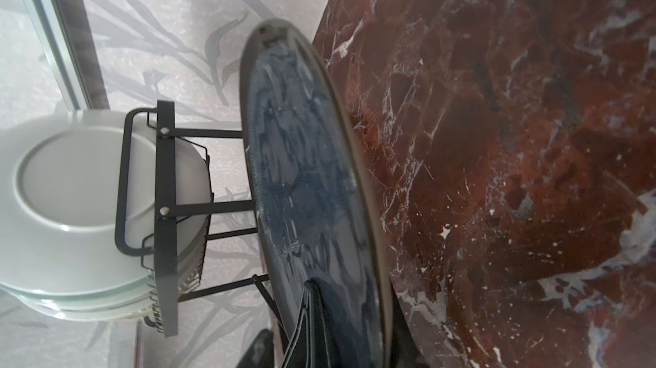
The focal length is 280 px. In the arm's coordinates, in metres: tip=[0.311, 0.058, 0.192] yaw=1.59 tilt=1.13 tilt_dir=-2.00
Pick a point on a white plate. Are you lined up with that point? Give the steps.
White plate: pixel (34, 188)
Spot straight below the gripper: (585, 260)
Gap right in the picture ≈ -0.241 m
Gap up in the picture ≈ 0.035 m
Picture right, in the arm's axes = (cos(yaw), sin(yaw)) = (cos(1.59), sin(1.59)) = (-0.019, 1.000)
Picture up, in the arm's axes = (-sin(yaw), cos(yaw)) = (-1.000, -0.019)
Move = gap right * picture right + gap up * picture up = -0.241 * (-0.019, 1.000) + 0.035 * (-1.000, -0.019) = (-0.030, -0.242) m
Target = tip + move = (0.311, 0.058) + (-0.030, -0.242) = (0.281, -0.184) m
Length of the move = sqrt((-0.030)^2 + (-0.242)^2) = 0.244 m
Lined up (within 0.02 m)? 0.244 >= 0.02, so no
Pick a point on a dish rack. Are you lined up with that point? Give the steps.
Dish rack: pixel (166, 291)
Spot straight below the gripper: (585, 260)
Gap right in the picture ≈ -0.220 m
Gap up in the picture ≈ -0.059 m
Picture right, in the arm's axes = (cos(yaw), sin(yaw)) = (cos(1.59), sin(1.59)) = (-0.019, 1.000)
Picture up, in the arm's axes = (-sin(yaw), cos(yaw)) = (-1.000, -0.019)
Move = gap right * picture right + gap up * picture up = -0.220 * (-0.019, 1.000) + (-0.059) * (-1.000, -0.019) = (0.063, -0.219) m
Target = tip + move = (0.311, 0.058) + (0.063, -0.219) = (0.374, -0.161) m
Length of the move = sqrt(0.063^2 + (-0.219)^2) = 0.228 m
Lined up (within 0.02 m)? 0.228 >= 0.02, so no
